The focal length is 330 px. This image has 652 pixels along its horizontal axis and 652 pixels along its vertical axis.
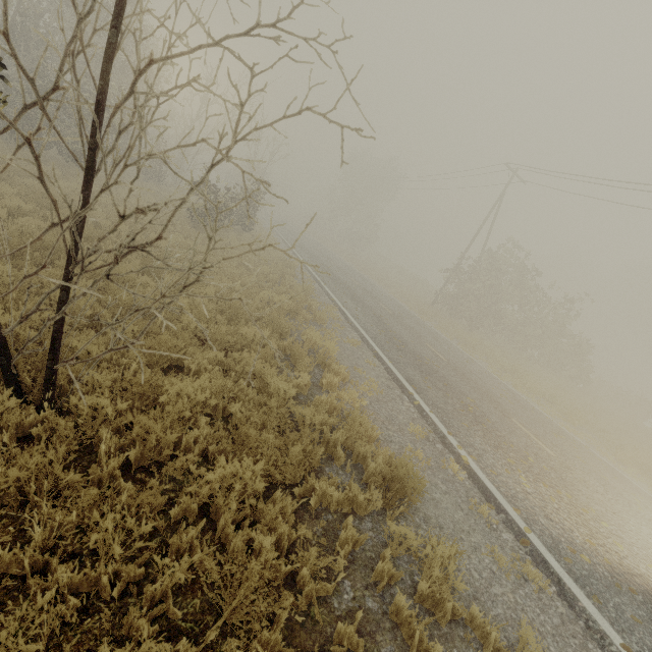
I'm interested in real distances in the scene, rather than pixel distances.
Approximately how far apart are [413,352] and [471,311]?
1482 cm

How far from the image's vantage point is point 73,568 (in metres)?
2.81

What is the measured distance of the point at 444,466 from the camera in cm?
630

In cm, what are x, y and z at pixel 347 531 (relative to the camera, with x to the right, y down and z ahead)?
(26, 241, 383)

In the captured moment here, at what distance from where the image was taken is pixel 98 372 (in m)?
4.70

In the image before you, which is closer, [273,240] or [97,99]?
[97,99]

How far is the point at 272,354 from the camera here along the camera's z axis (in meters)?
7.16

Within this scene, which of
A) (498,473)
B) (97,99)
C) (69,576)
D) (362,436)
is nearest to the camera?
(69,576)

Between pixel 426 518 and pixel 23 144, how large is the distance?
6832mm

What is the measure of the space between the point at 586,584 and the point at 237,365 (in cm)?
651

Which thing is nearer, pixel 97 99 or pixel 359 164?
pixel 97 99

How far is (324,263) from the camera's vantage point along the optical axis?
958 inches

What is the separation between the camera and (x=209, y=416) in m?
5.21

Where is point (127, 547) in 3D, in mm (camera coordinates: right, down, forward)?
(-1899, 2124, 3125)

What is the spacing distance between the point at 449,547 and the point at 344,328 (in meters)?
8.76

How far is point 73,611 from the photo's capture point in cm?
257

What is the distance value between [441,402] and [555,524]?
350 cm

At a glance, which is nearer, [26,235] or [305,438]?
[305,438]

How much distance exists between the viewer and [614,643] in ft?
13.5

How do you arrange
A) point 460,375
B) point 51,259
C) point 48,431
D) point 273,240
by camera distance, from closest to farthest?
point 48,431 → point 51,259 → point 460,375 → point 273,240

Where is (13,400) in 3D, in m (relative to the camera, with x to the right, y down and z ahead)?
(-3.33, 0.80, 3.47)
